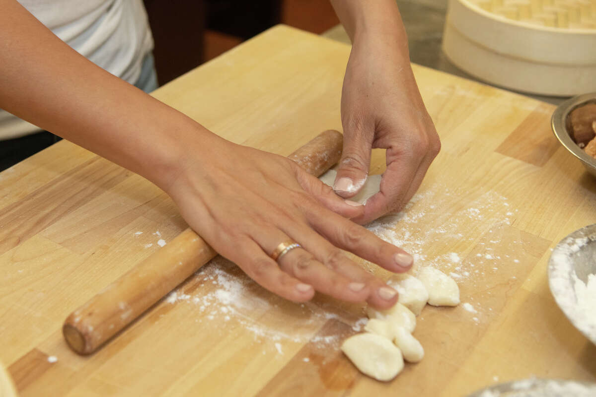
[request] Do you know how wide the wooden rolling pin is? Reply in plain English.
[reply] The wooden rolling pin: about 2.7 cm.
